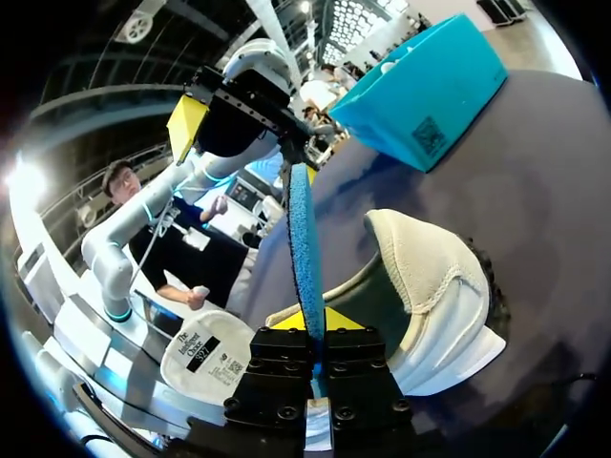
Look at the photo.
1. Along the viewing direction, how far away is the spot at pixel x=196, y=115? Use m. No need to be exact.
It's roughly 0.11 m from the lens.
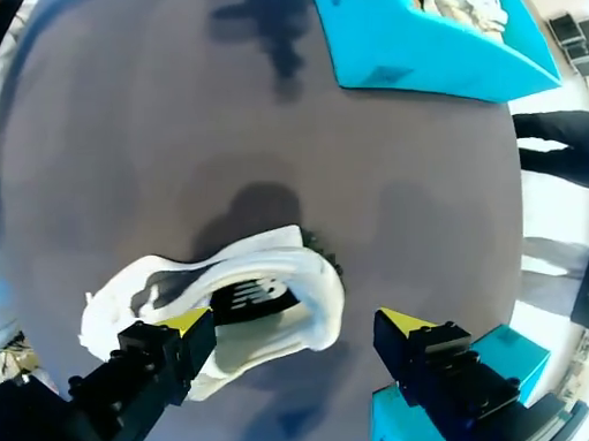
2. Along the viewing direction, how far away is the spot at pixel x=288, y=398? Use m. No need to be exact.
It's roughly 0.26 m from the lens.
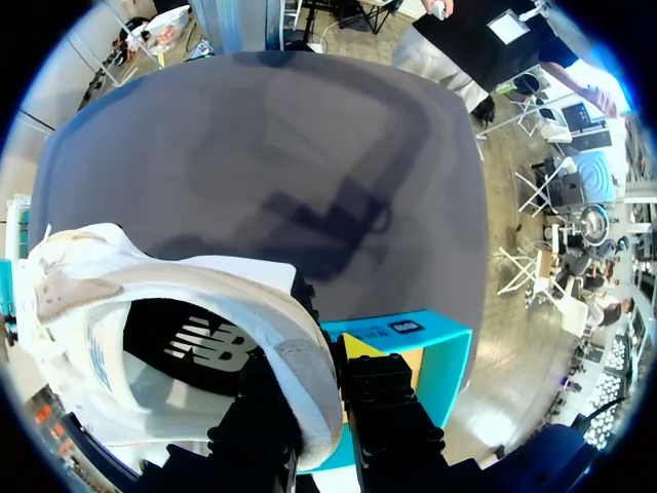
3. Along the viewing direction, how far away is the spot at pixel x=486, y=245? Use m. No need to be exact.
It's roughly 0.49 m from the lens.
